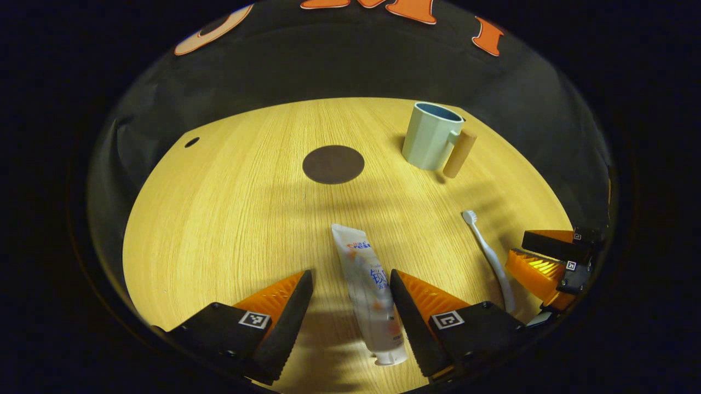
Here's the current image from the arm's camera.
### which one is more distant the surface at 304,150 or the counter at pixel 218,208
surface at 304,150

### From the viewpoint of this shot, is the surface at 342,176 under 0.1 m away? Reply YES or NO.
NO.

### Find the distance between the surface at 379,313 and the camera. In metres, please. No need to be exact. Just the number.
0.11

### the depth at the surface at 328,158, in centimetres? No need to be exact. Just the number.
26

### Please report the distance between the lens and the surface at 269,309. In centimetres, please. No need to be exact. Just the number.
8

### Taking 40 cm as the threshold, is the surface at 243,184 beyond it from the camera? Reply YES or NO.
NO.

